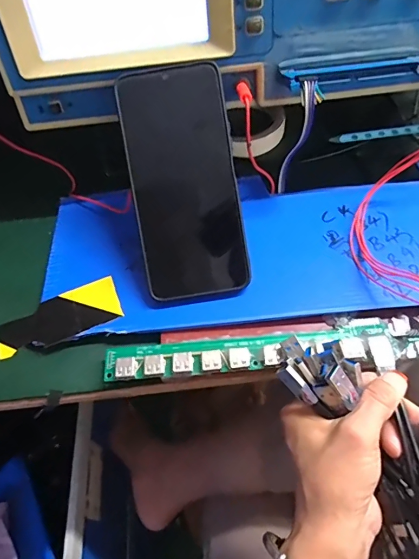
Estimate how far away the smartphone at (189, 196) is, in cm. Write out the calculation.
Edges: (165, 68), (200, 297)
True size across the line of sight ≈ 16.7 cm
Size in pixels = √((200 - 165)² + (297 - 68)²) = 232 px
Focal length ≈ 420 px
Depth = focal length · true size / size in pixels = 420 · 16.7 / 232 = 30.2 cm
